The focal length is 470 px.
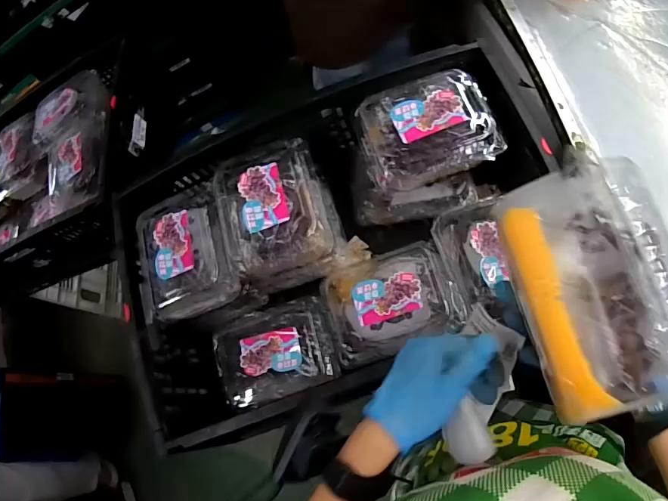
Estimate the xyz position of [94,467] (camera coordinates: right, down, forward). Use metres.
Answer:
(-0.889, 0.699, 1.371)

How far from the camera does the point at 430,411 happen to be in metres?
0.291

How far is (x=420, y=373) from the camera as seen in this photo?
0.308 meters

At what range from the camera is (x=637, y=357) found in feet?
0.733

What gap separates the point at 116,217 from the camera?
657mm

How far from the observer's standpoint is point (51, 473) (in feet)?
3.897

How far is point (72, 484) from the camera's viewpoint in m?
1.289

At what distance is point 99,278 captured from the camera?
1.305m

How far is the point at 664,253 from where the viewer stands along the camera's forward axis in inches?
9.10

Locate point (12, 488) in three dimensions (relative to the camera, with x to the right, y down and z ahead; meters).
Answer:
(-1.093, 0.666, 1.101)

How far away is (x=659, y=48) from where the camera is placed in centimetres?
55.3
